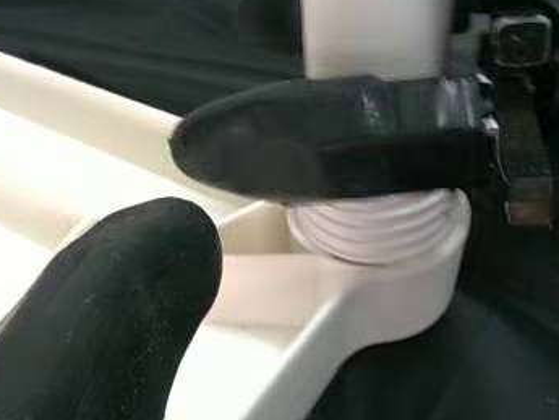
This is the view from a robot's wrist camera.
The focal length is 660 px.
farther of the surface at x=141, y=26 and the surface at x=166, y=258: the surface at x=141, y=26
farther of the surface at x=80, y=289 and the surface at x=222, y=72: the surface at x=222, y=72
farther of the surface at x=156, y=362 and the surface at x=509, y=377: the surface at x=509, y=377
distance camera to the surface at x=65, y=221: 9 in
Euclidean distance the surface at x=222, y=72 to the surface at x=80, y=289: 9 in
